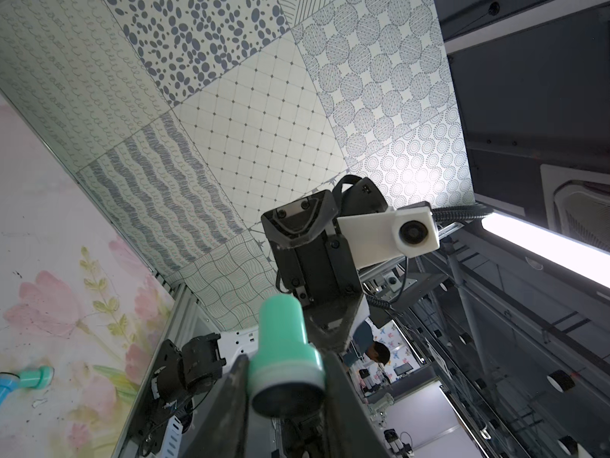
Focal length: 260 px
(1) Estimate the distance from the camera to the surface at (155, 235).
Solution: That's 0.716 m.
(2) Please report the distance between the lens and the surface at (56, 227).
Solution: Looks like 0.455 m.
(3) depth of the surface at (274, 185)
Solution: 0.723 m or so.
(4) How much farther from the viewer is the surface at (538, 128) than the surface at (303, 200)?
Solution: Just about 2.215 m.
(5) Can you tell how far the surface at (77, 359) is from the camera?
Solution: I'd say 0.389 m.
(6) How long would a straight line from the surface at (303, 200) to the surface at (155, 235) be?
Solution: Roughly 0.660 m in a straight line.
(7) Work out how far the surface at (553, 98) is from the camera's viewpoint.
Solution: The camera is 2.213 m from the surface at (553, 98).
